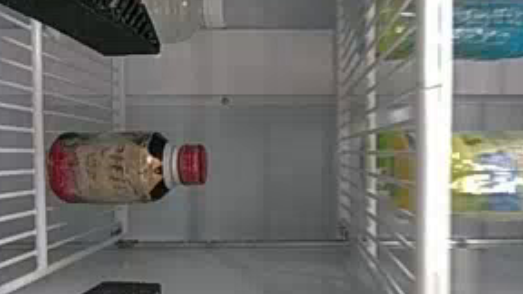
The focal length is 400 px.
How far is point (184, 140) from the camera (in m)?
0.517
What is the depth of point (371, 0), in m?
0.326
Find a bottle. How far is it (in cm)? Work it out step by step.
Position in the image: (111, 167)
Edge pixels: (48, 168), (206, 168)
Span in pixels = 206 - 48 = 158 px
Real span ≈ 13.2 cm
Distance from the camera = focal length · real span / span in pixels = 400 · 13.2 / 158 = 33.4 cm
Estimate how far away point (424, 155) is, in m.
0.176
